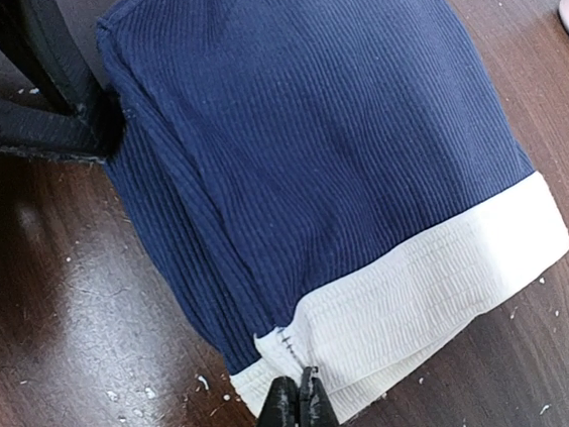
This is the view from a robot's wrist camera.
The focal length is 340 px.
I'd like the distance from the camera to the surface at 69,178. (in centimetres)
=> I'd estimate 10.2 cm.
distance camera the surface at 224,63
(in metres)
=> Looks like 0.108 m.
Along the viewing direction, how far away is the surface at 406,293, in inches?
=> That's 4.0 in.
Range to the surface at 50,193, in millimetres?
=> Looks like 100 mm.
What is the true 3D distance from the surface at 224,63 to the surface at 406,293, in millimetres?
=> Roughly 97 mm in a straight line.
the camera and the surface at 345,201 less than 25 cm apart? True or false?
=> true
